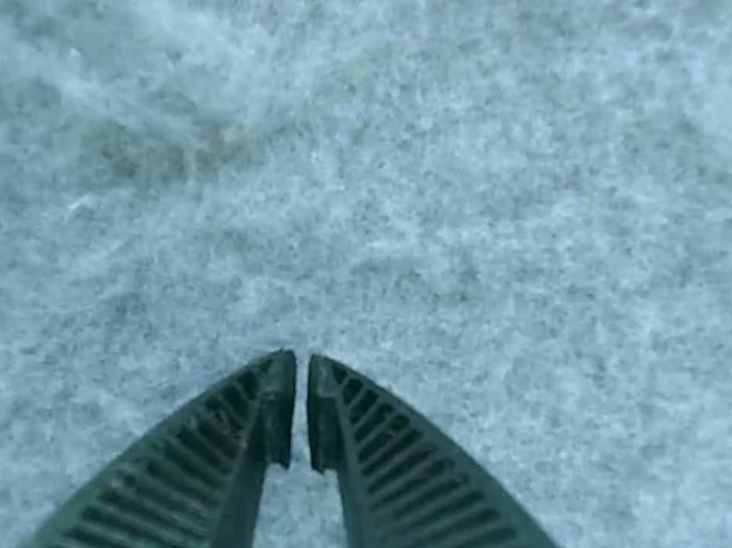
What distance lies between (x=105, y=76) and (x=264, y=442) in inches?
3.30

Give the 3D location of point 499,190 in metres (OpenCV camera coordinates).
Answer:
(0.027, -0.017, 0.139)

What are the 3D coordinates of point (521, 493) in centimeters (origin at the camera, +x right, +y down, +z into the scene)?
(2.9, 4.1, 13.3)

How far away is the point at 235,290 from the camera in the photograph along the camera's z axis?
13.7 cm

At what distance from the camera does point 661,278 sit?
137mm

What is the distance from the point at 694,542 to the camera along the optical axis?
132mm

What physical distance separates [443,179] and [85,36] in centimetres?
8.0

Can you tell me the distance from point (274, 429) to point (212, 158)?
0.193ft

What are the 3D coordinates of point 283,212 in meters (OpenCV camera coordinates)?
(-0.017, -0.012, 0.138)

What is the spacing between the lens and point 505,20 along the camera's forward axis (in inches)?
5.59

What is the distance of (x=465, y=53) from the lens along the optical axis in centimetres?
14.1

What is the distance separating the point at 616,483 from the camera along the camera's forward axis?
0.13 meters

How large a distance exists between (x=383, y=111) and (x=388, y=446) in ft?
0.23

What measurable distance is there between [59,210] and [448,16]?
0.09 m

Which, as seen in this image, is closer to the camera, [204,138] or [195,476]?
[195,476]

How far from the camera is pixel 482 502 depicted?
89 millimetres

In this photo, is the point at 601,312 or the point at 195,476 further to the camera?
the point at 601,312

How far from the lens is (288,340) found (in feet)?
0.45

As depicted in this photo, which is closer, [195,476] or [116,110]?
[195,476]

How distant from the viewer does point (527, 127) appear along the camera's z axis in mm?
140
